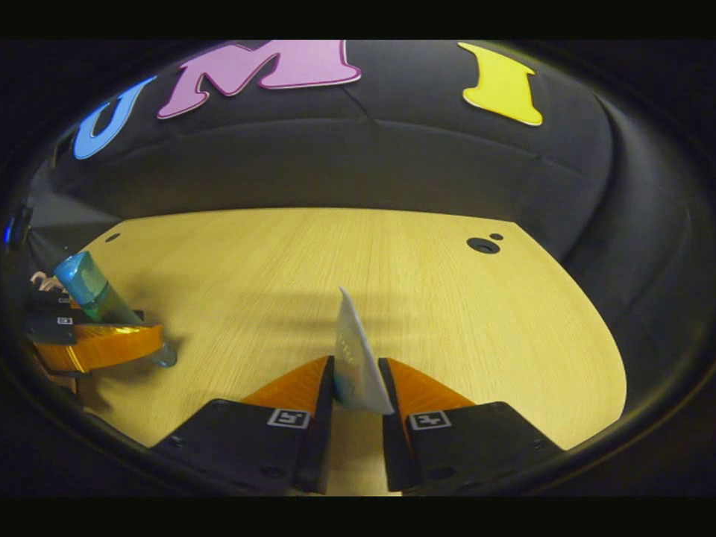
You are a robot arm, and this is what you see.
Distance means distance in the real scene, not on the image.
Going straight from the spot at pixel (304,405) to the spot at pixel (228,305) covers nineteen centimetres.
Looking through the camera, the spot at pixel (386,319) is about twenty-two centimetres away.
Of the spot at pixel (304,405) and the spot at pixel (456,236), nearest the camera position is the spot at pixel (304,405).
From the lens, the spot at pixel (228,305) is about twenty-two centimetres away.
